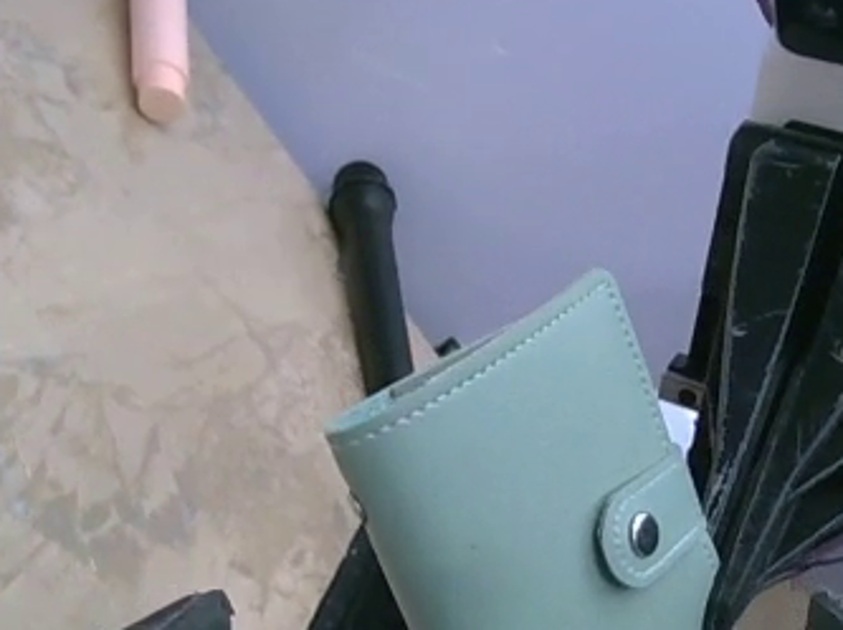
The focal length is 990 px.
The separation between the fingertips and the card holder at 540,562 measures 0.050 m.
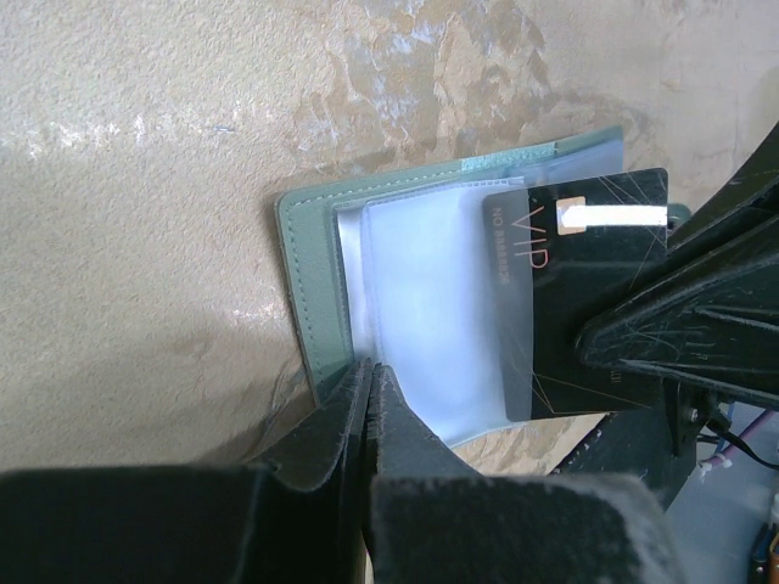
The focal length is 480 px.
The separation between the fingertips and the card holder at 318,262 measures 0.039 m.
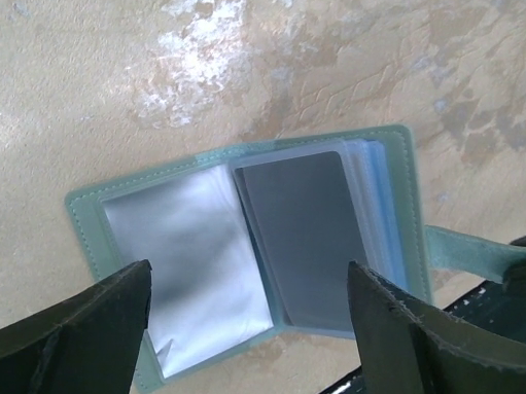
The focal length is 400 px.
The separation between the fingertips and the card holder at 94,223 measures 0.076 m.
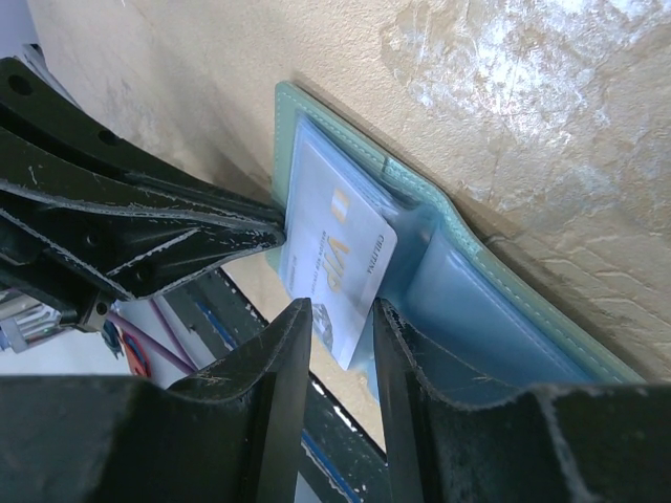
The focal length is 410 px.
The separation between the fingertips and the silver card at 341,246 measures 0.022 m.
